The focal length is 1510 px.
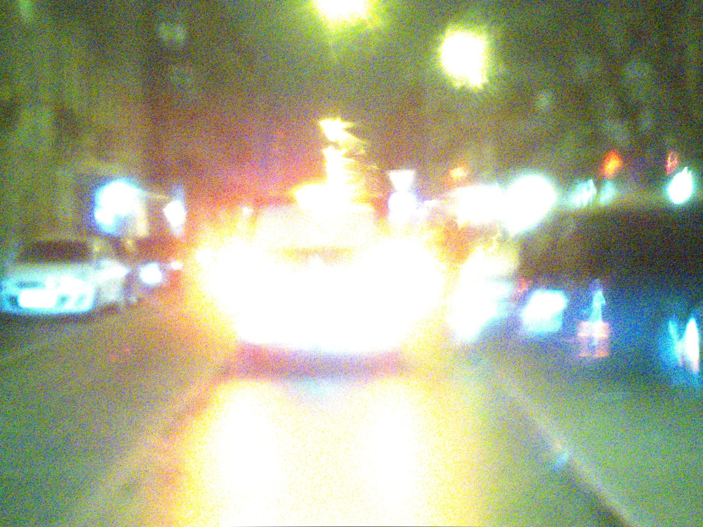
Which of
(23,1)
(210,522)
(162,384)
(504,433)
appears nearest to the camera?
(210,522)

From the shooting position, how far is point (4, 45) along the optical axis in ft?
117

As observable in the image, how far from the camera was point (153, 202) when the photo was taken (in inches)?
2438

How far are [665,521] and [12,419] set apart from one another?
5.90 metres

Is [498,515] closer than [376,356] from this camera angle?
Yes

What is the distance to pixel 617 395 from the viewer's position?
14394 millimetres

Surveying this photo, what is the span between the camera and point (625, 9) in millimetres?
43977

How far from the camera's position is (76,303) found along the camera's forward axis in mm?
25116

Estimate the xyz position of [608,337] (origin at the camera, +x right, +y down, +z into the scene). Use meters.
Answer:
(2.48, 0.71, 14.51)

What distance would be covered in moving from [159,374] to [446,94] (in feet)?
118

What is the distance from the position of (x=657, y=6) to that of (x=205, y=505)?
30970 mm

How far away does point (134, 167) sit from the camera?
56125mm

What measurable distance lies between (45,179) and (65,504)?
3313 centimetres

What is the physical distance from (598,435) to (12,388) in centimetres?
633

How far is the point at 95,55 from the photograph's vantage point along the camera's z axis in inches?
1876

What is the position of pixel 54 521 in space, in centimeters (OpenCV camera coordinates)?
(-156, 134, 789)

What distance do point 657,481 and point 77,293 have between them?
17.1m

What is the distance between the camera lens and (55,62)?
41.3 m

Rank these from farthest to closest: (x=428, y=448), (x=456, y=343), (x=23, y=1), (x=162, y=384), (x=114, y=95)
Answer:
(x=114, y=95), (x=23, y=1), (x=456, y=343), (x=162, y=384), (x=428, y=448)

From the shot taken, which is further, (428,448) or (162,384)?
(162,384)

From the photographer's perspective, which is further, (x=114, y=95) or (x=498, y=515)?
(x=114, y=95)

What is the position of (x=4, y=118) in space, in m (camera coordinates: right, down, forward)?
(-8.08, -3.35, 35.08)

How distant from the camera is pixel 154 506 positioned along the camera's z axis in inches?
329
